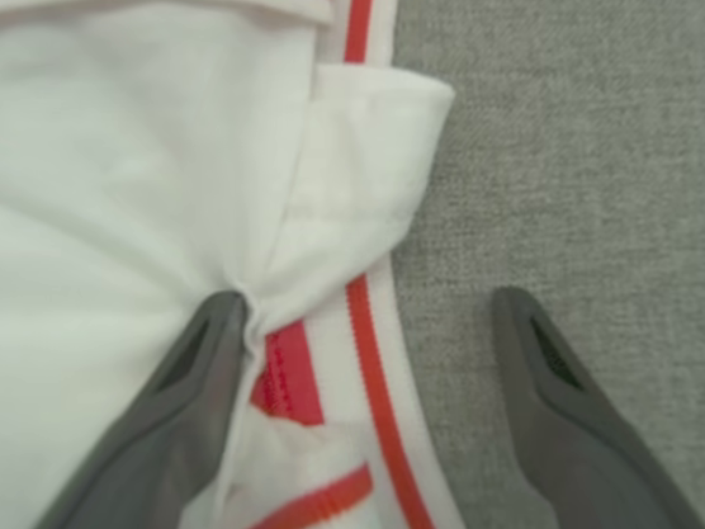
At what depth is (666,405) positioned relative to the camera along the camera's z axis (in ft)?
0.30

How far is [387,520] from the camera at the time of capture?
0.09 meters

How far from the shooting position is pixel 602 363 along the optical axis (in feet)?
0.30

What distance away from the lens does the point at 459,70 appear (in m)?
0.10

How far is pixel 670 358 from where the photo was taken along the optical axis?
3.66 inches

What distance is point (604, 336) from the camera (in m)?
0.09

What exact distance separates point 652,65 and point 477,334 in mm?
54

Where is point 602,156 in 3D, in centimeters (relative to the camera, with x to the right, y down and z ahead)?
(3.9, -1.7, 9.8)

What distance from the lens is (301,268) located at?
0.306 ft

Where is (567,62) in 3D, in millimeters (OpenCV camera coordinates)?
(35, -33, 101)

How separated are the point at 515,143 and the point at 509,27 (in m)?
0.02

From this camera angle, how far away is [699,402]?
0.09 meters

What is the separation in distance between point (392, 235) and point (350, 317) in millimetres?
14

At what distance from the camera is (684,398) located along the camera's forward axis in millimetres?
92

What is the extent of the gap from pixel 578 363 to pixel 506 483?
0.02m

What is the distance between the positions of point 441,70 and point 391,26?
11 mm

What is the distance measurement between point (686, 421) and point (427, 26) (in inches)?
2.87

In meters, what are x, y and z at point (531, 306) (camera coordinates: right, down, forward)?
(0.026, 0.006, 0.090)
